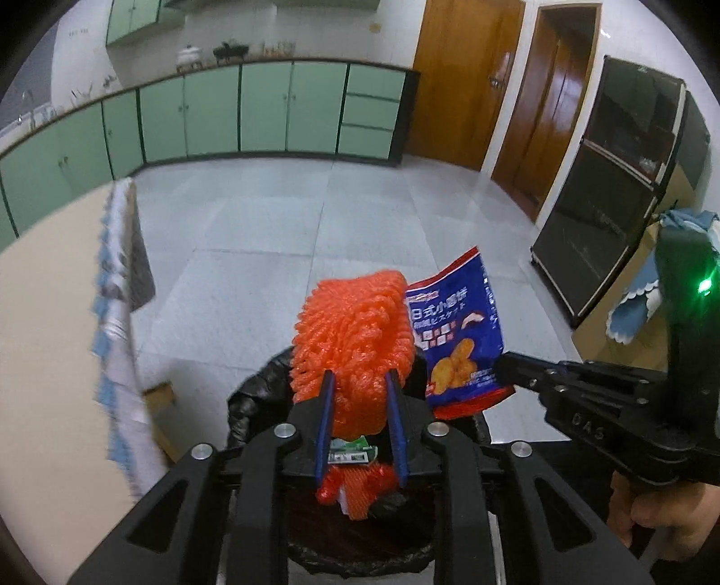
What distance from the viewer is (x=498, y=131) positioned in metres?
1.893

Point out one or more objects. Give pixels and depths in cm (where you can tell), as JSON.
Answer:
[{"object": "beige table", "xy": [45, 315]}, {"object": "bag", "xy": [455, 333], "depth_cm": 20.8}, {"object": "dark glass cabinet", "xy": [608, 180]}, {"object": "black liner", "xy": [257, 396], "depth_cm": 31.4}, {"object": "orange foam fruit net", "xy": [356, 329]}, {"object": "small green-and-white label", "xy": [351, 452]}]

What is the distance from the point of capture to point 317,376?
0.113 meters

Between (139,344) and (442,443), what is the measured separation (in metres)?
0.885

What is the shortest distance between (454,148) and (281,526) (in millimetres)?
2690

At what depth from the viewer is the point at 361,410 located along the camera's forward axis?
0.105 metres

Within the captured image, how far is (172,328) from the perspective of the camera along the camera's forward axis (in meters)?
0.687

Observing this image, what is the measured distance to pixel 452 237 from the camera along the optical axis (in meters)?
1.232

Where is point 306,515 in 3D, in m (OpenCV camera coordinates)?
(-0.078, 0.304, 0.310)

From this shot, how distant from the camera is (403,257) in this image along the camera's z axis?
1.059 metres

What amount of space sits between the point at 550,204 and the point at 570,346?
114.2cm

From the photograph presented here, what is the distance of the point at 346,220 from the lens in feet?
3.905

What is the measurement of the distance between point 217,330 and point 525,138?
8.625 feet

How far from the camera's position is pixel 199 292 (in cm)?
79.7

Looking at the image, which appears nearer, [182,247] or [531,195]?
[182,247]

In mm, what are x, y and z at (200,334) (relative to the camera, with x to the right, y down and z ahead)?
(-461, 82, 693)

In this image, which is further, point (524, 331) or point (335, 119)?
point (335, 119)

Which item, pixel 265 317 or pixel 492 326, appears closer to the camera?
pixel 492 326
